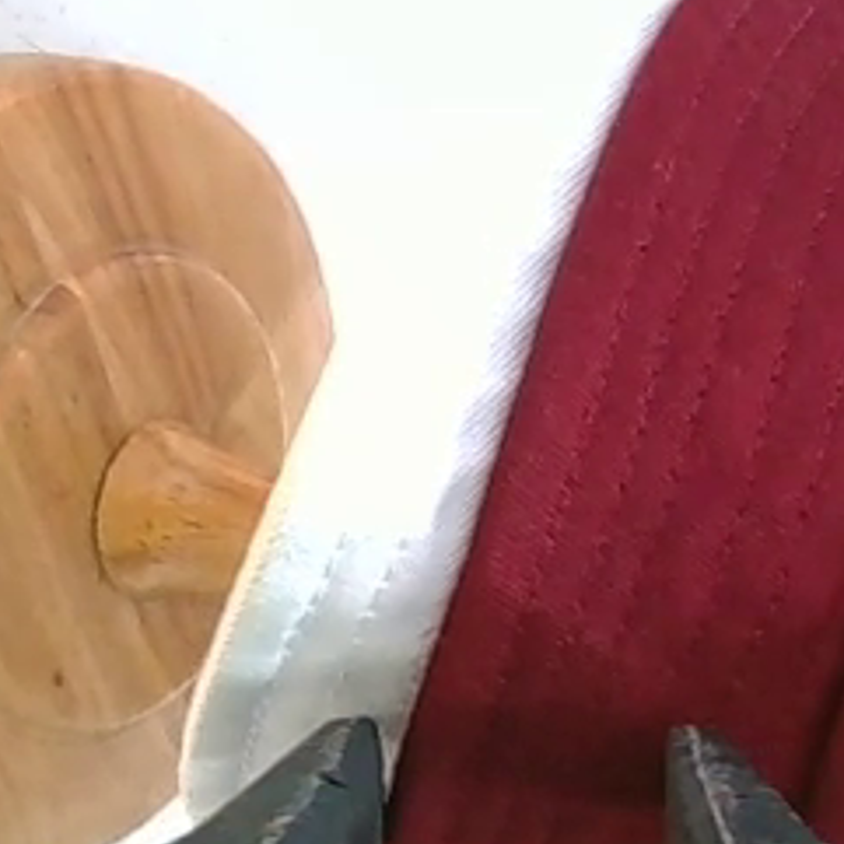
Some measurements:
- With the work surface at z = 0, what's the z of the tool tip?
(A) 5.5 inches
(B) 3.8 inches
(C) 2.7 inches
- A
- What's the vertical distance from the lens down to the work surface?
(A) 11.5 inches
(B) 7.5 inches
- B
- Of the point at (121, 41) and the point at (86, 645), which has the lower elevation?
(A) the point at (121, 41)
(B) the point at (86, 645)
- A
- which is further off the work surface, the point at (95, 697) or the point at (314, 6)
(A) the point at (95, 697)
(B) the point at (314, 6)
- A
